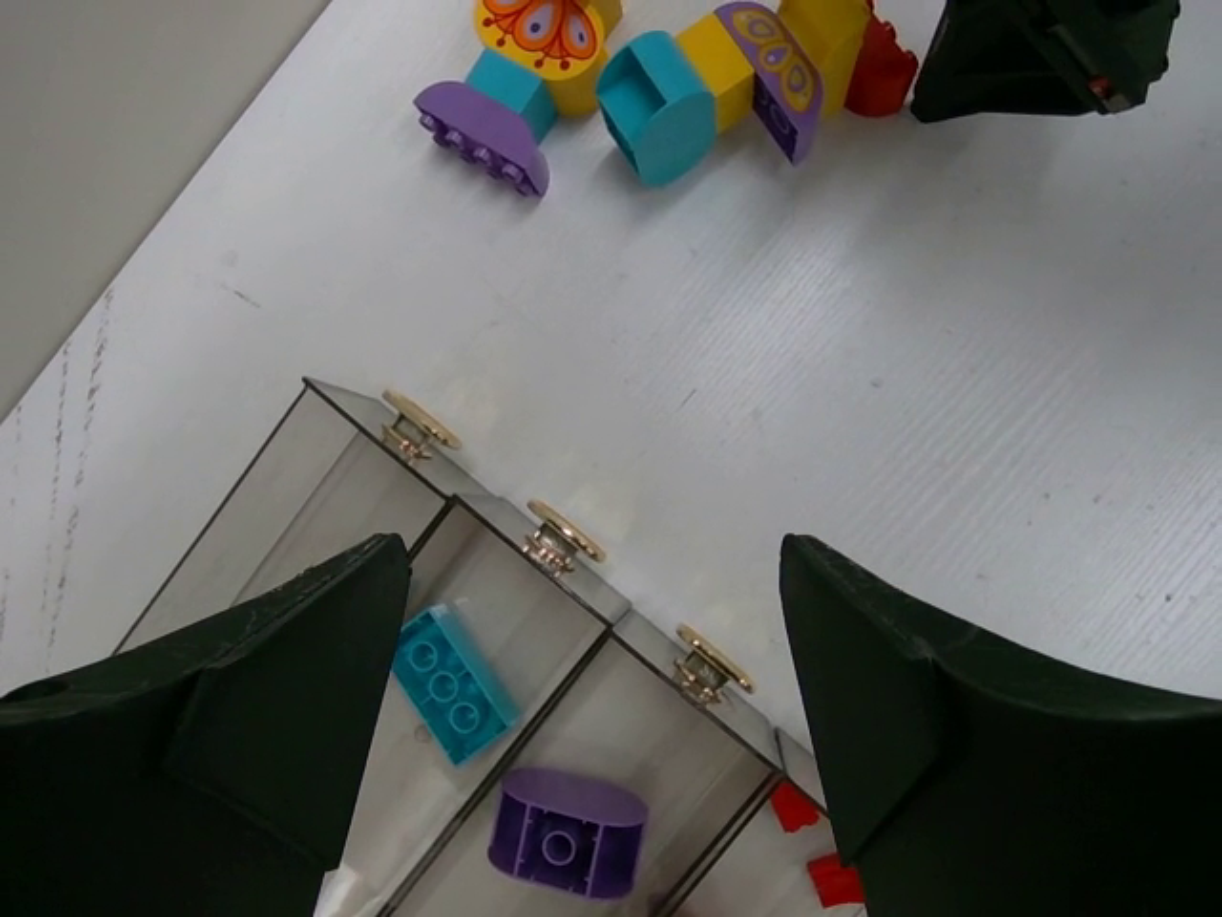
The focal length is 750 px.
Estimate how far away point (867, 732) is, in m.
0.097
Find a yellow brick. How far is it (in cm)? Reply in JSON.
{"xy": [707, 42], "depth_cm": 30.0}
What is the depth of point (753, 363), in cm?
33.7
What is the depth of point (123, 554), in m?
0.379
